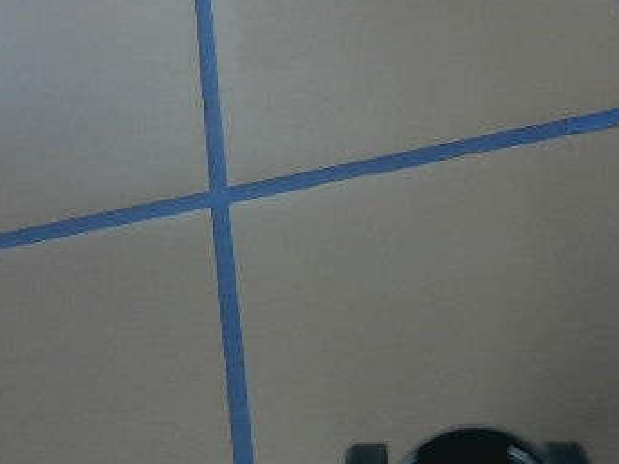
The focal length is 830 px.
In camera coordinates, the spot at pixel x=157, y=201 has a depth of 47.6 cm.
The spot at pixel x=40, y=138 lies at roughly 50.7 cm from the camera.
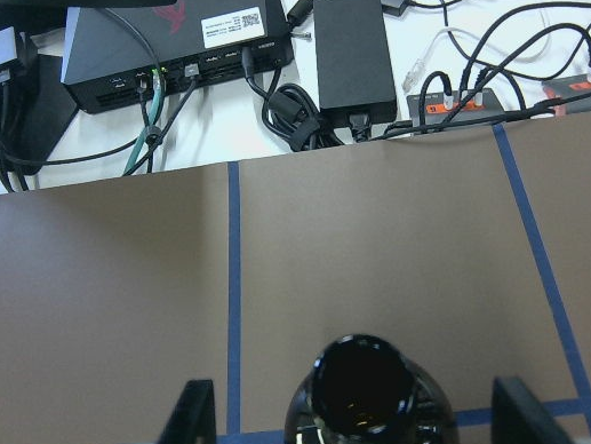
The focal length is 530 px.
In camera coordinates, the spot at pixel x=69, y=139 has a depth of 63.4 cm.
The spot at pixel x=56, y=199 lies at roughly 49.7 cm from the camera.
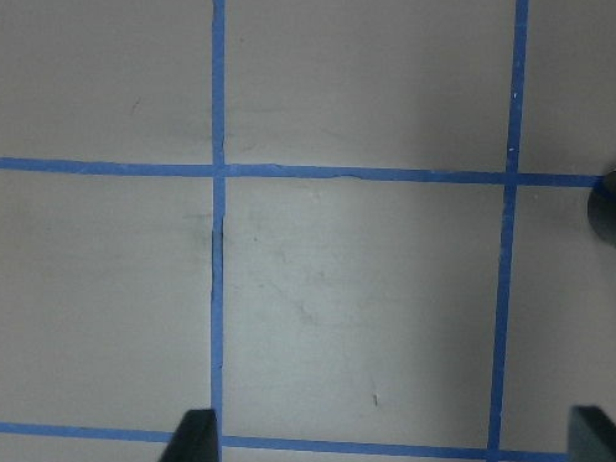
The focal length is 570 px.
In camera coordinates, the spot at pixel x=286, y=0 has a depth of 45.8 cm.
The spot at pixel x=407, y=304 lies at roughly 48.4 cm from the camera.
